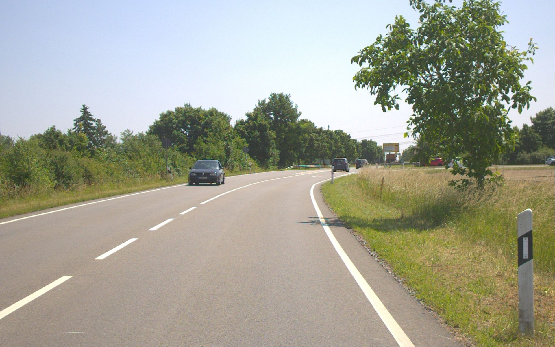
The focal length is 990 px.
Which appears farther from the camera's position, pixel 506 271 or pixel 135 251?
pixel 135 251

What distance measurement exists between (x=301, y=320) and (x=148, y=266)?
4848 millimetres

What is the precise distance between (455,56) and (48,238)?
10.3m

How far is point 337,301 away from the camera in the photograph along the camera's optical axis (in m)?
10.5

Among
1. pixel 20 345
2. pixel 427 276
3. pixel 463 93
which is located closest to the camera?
pixel 20 345

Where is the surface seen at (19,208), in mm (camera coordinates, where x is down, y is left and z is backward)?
(1079, 7229, -27919)

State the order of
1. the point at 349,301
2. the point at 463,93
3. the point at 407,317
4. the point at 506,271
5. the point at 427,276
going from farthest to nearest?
the point at 463,93
the point at 506,271
the point at 427,276
the point at 349,301
the point at 407,317

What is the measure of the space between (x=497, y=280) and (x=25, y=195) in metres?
23.7

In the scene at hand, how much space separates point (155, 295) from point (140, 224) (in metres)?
11.2

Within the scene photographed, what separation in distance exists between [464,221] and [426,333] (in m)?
12.2

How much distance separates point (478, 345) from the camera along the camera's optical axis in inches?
324

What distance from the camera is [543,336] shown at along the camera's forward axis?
827 centimetres

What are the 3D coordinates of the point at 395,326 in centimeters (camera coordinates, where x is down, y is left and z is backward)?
(140, -109, -897)

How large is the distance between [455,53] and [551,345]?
1503 cm

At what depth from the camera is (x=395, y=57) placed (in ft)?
76.1

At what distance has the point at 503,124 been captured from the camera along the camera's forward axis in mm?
23072

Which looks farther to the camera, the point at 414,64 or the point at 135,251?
the point at 414,64

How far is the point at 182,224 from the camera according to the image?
22.1 metres

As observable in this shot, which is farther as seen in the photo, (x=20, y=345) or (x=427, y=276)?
(x=427, y=276)

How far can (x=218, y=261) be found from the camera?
47.1ft

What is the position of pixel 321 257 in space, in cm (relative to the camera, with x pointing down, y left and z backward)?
(132, -70, -1505)

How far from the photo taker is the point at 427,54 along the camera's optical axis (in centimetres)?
2376

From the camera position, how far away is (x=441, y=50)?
22756 millimetres
